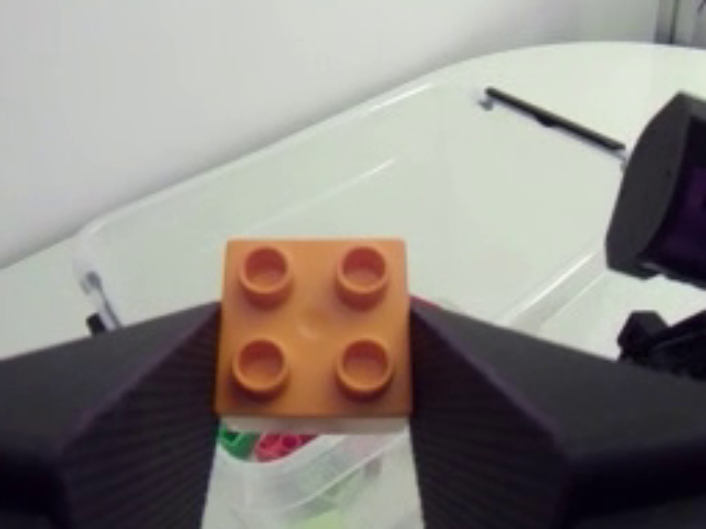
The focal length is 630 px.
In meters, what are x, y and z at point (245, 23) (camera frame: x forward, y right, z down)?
(0.623, -0.114, -0.254)

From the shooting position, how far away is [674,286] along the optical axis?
0.494m

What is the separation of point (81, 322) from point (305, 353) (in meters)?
0.460

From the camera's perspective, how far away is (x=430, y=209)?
1.492ft

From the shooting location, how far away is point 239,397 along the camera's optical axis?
97 mm

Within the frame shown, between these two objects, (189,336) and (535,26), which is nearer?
(189,336)

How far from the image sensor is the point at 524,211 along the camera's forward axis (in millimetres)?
409

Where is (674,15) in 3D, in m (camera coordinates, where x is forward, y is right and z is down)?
(0.887, 0.544, -0.388)

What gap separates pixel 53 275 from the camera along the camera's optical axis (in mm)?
548

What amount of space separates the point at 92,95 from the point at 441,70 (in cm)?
50.4

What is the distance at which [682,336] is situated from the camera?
253 mm

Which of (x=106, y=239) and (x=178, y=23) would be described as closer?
(x=106, y=239)

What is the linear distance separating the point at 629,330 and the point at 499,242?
0.516ft

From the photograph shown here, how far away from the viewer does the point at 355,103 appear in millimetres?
796

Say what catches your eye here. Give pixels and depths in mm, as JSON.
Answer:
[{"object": "orange brick", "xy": [322, 330], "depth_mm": 101}]

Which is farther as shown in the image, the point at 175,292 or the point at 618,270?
the point at 175,292

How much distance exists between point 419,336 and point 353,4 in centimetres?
69.4

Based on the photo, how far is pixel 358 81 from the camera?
0.779 meters
